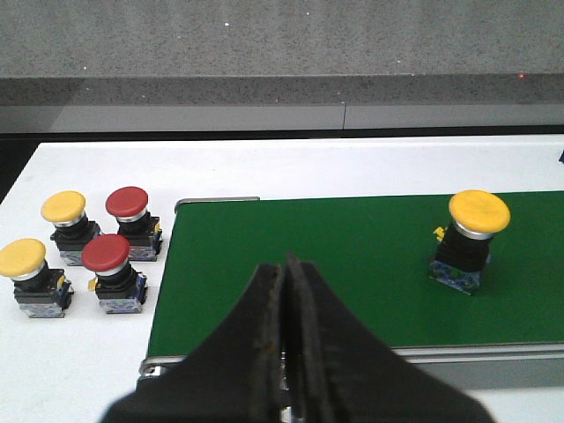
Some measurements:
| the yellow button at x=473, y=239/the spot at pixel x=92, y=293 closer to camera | The yellow button at x=473, y=239. |
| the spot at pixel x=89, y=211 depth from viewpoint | 491 mm. |
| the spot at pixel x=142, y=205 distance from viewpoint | 396 mm. |
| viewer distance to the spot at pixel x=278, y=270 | 110 mm. |
